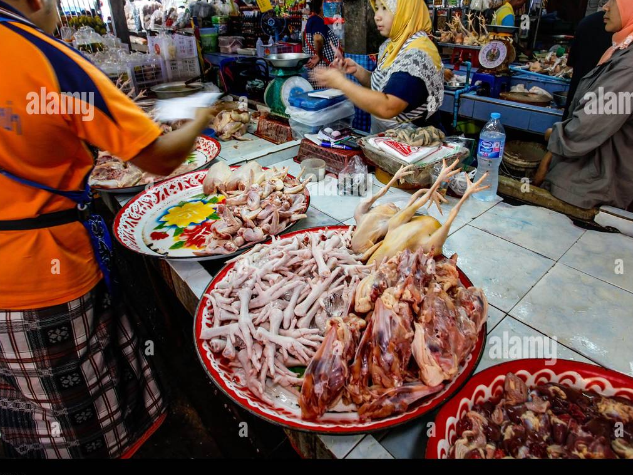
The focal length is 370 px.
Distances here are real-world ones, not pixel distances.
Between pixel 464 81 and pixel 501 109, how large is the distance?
109cm

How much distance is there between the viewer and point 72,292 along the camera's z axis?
1.69 m

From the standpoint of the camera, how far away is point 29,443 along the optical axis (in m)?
1.95

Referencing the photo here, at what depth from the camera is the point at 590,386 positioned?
1.16 meters

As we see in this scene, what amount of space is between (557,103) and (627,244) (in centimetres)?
468

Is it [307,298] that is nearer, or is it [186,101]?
[307,298]

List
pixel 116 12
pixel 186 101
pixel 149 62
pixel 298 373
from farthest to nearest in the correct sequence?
pixel 116 12 → pixel 149 62 → pixel 186 101 → pixel 298 373

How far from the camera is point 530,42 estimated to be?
750 cm

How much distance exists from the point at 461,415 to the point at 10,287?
1.76m

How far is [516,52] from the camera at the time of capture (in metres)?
7.13

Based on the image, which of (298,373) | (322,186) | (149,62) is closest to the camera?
(298,373)

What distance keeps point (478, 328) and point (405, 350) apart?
29cm

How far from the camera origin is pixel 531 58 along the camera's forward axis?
7.20 m

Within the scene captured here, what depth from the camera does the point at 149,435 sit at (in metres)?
2.38

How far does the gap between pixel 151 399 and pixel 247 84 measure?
3.87m

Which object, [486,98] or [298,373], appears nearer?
[298,373]

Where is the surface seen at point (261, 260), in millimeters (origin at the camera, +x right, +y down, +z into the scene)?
(-271, 114, 1878)

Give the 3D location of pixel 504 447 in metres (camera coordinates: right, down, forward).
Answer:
(0.55, 0.60, 1.07)

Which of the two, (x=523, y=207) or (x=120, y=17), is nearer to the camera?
(x=523, y=207)

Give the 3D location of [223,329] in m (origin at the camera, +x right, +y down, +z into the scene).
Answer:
(-0.37, 0.36, 1.52)

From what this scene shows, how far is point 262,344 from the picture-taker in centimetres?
147

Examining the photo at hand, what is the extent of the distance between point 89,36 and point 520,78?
718 centimetres

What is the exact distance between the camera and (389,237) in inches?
66.4
